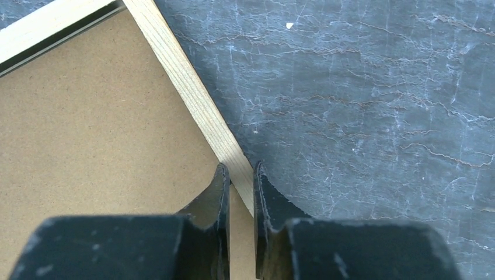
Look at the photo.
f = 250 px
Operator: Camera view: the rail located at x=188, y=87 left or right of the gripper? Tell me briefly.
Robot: Looks like left.
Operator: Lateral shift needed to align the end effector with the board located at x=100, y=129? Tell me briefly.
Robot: 8.6 cm to the left to line up with the board located at x=100, y=129.
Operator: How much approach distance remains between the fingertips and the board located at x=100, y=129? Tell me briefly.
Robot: About 1.9 cm.
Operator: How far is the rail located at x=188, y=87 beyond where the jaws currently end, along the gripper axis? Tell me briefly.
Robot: 3.2 cm.
